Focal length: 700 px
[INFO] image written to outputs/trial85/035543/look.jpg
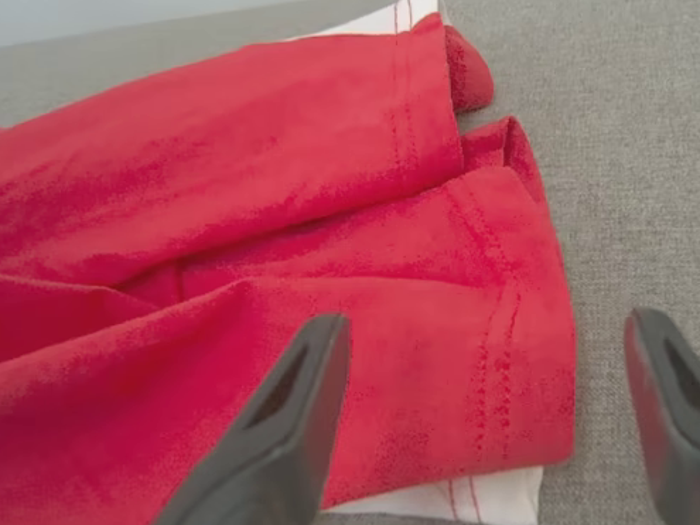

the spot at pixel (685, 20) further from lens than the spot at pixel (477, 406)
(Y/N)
Y.
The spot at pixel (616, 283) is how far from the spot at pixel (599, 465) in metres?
~0.054 meters.
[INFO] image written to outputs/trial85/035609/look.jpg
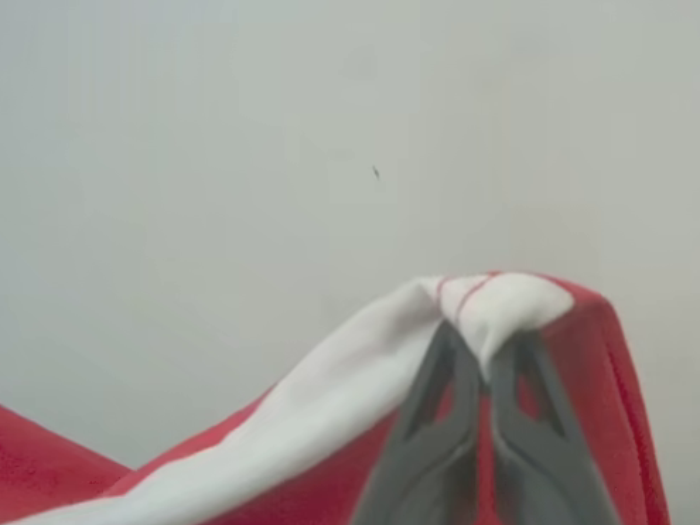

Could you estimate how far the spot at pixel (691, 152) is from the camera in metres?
~0.447 meters.
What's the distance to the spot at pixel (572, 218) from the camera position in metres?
~0.511 meters.
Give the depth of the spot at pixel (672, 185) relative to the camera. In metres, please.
~0.461 meters.
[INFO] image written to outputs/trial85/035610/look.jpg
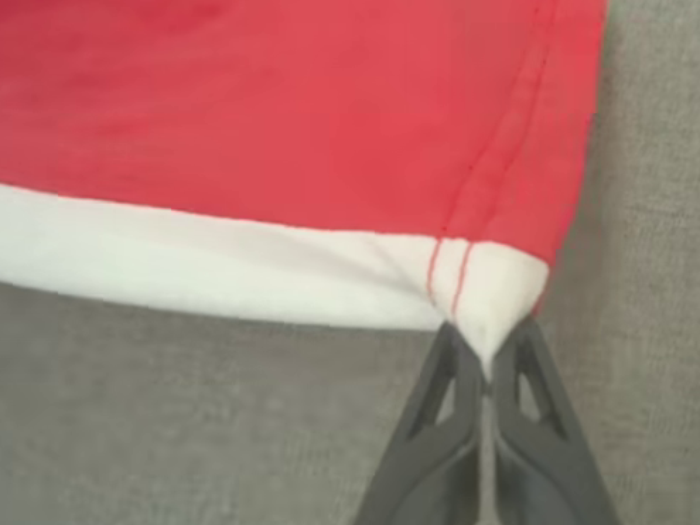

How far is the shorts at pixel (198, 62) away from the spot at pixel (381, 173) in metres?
~0.099 meters.
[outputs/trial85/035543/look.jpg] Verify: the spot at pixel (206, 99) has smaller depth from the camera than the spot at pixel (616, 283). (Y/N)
N.
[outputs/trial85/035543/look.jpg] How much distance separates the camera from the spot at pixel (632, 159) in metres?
~0.211 meters.
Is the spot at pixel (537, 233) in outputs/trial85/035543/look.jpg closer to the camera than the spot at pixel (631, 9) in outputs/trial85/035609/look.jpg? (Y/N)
Y.
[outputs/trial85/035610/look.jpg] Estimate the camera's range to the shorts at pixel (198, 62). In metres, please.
~0.258 meters.
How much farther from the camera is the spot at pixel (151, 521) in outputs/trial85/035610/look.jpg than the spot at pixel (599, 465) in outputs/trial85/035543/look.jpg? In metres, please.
0.046 meters.
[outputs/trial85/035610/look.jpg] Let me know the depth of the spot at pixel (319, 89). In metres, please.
~0.223 meters.
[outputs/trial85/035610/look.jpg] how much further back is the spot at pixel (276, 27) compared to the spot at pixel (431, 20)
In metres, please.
~0.037 meters.
